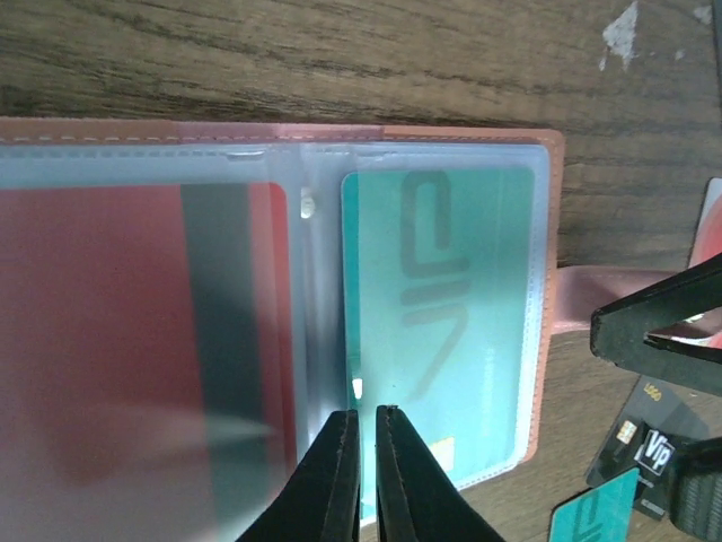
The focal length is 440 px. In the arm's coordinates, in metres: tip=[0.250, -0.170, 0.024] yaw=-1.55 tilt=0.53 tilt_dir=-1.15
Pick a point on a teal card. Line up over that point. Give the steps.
Teal card: at (437, 248)
Where the gripper would land: (350, 417)
Error right in the image ≈ 0.023 m
Error up in the image ≈ 0.038 m
Image right, in the arm's axes = (cos(yaw), sin(yaw)) = (cos(-1.55), sin(-1.55)) = (0.021, -1.000)
Image up, in the arm's axes = (-sin(yaw), cos(yaw)) = (1.000, 0.021)
Move = error right × image right + error up × image up = 0.023 × (0.021, -1.000) + 0.038 × (1.000, 0.021) = (0.038, -0.022) m
Goal = tip + move = (0.250, -0.170) + (0.038, -0.022) = (0.288, -0.192) m
Length of the move = √(0.038² + (-0.022)²) = 0.044 m
Lined up already (within 0.02 m)? 0.044 ≥ 0.02, so no
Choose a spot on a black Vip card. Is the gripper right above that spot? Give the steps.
Black Vip card: at (656, 422)
Where the gripper would land: (350, 417)
Error right in the image ≈ 0.154 m
Error up in the image ≈ -0.054 m
Image right, in the arm's axes = (cos(yaw), sin(yaw)) = (cos(-1.55), sin(-1.55)) = (0.021, -1.000)
Image up, in the arm's axes = (-sin(yaw), cos(yaw)) = (1.000, 0.021)
Move = error right × image right + error up × image up = 0.154 × (0.021, -1.000) + (-0.054) × (1.000, 0.021) = (-0.051, -0.155) m
Goal = tip + move = (0.250, -0.170) + (-0.051, -0.155) = (0.199, -0.325) m
Length of the move = √((-0.051)² + (-0.155)²) = 0.163 m
Lined up (within 0.02 m)? 0.163 ≥ 0.02, so no
